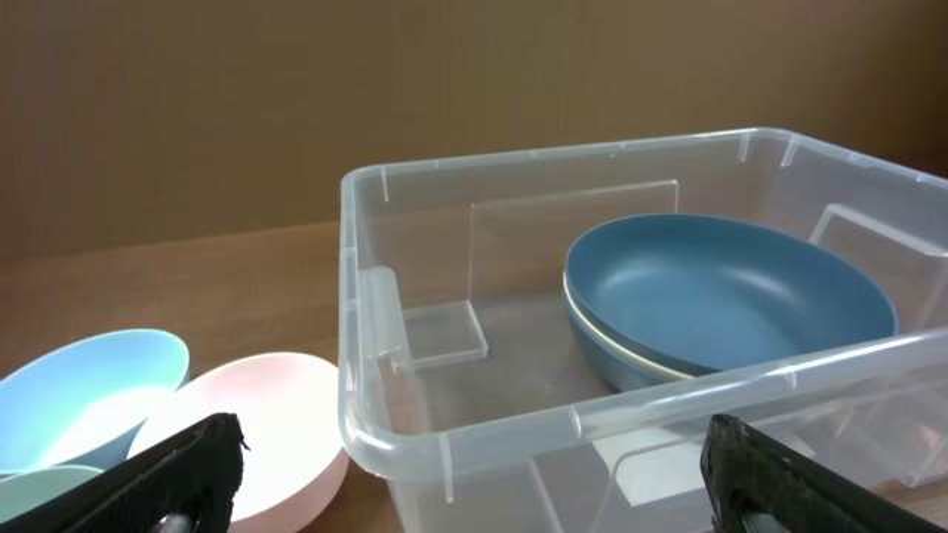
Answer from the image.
Q1. Compared to the pink bowl @ (271,387), which way vertically is the blue bowl @ (702,295) in the image, down or up?
A1. up

Q2. is the gripper left of the pink bowl @ (271,387)?
A2. no

Q3. moving the gripper right: does that increase its distance from the blue bowl @ (702,295)?
A3. no

Q4. Is 0.089 metres forward too far, in the sense that the gripper's fingertips would go past the pink bowl @ (271,387)?
A4. no

